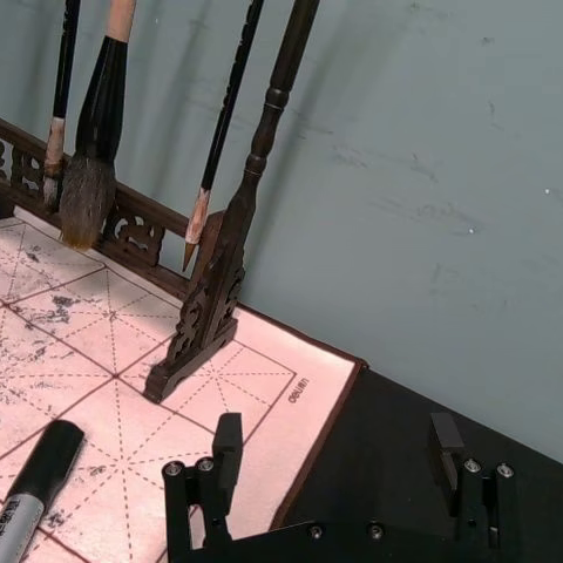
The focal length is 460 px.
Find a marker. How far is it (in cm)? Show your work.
Pixel: (43, 474)
Edge pixels: (12, 486), (49, 507)
Apparent span = √((49 − 12)² + (507 − 486)²) = 43 px
True span ≈ 1.9 cm
Distance from the camera = focal length × true span ÷ apparent span = 460 × 1.9 ÷ 43 = 20.3 cm
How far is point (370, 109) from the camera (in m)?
0.358
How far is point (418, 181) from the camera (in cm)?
36.6
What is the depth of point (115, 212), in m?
0.325
